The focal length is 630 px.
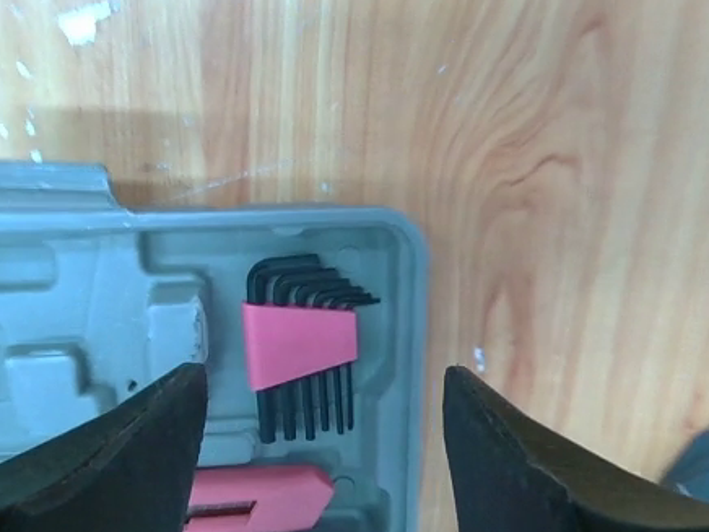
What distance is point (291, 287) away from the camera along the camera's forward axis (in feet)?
0.63

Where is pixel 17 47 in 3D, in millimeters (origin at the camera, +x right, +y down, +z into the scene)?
(-93, -60, 175)

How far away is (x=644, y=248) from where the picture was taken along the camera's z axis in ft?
0.71

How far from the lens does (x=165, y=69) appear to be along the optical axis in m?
0.18

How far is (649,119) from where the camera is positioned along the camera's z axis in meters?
0.20

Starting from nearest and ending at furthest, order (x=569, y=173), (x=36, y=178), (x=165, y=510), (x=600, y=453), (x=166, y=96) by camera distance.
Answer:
(x=165, y=510) < (x=36, y=178) < (x=166, y=96) < (x=569, y=173) < (x=600, y=453)

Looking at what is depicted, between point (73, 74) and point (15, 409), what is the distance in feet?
0.32

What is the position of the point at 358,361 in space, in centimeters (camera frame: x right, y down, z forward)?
(0.1, 3.1, 20.6)

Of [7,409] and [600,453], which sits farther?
[600,453]

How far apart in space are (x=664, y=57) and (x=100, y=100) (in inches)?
6.71

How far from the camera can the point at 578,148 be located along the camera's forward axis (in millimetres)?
203

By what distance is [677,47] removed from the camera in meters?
0.20

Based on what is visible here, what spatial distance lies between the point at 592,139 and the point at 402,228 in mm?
74

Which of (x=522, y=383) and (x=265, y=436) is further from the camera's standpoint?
(x=522, y=383)

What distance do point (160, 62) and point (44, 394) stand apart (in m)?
0.10

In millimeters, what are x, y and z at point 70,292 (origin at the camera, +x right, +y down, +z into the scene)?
(-83, 8, 183)

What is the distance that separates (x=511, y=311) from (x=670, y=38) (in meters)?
0.10

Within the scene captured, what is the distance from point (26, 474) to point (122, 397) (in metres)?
0.11

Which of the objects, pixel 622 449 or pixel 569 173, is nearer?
pixel 569 173

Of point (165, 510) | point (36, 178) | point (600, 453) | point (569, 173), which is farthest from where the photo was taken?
point (600, 453)

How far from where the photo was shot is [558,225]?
0.687ft

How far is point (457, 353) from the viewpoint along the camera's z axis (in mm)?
217

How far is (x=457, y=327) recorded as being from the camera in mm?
214
